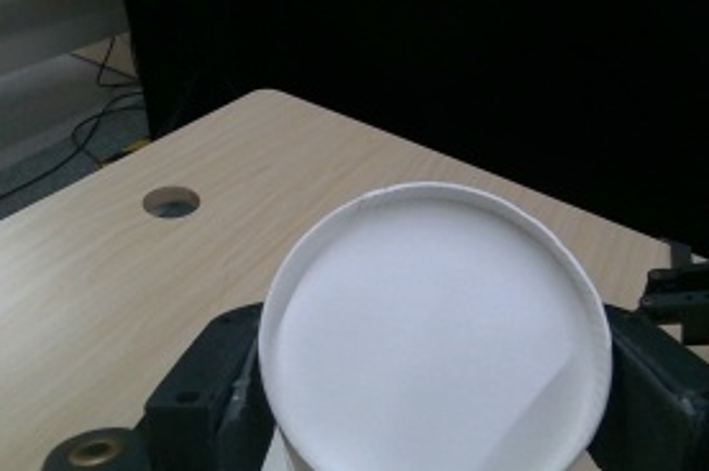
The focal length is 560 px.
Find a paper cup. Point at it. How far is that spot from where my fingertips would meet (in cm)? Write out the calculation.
Where the fingertips would meet: pixel (419, 344), depth ≈ 11.4 cm
Paper cup: pixel (436, 354), depth ≈ 8.2 cm
Forward = object depth - fingertip depth = 8.2 - 11.4 = -3.2 cm
Right of the fingertips ≈ 0.0 cm
Down from the fingertips ≈ -0.1 cm
Distance = √(forward² + right² + down²) = √((-3.2)² + 0.0² + (-0.1)²) = 3.2 cm
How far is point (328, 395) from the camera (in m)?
0.080
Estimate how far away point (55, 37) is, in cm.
140.7
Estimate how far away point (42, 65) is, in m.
1.682
